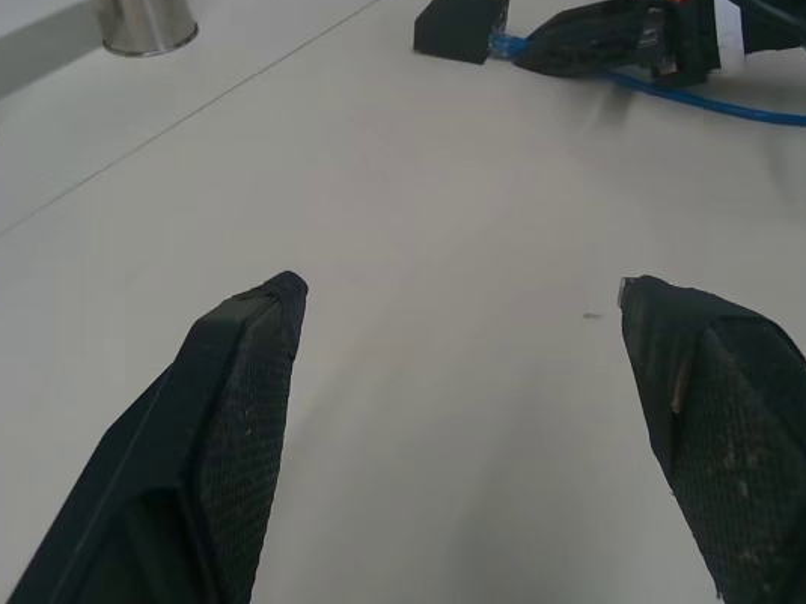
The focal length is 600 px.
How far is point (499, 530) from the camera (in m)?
0.153
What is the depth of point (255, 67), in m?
0.353
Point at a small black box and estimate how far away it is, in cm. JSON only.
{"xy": [460, 20], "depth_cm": 35.6}
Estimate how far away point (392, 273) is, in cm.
22.7
